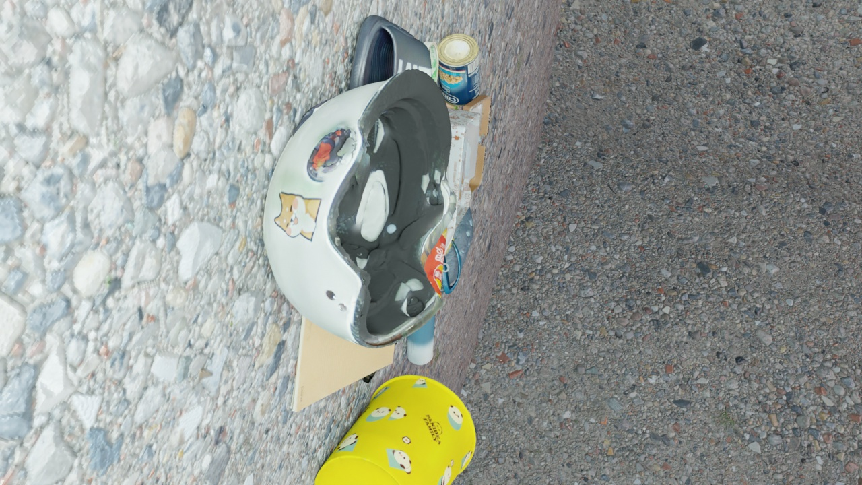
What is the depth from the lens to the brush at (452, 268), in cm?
133.9
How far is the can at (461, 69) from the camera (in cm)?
110.5
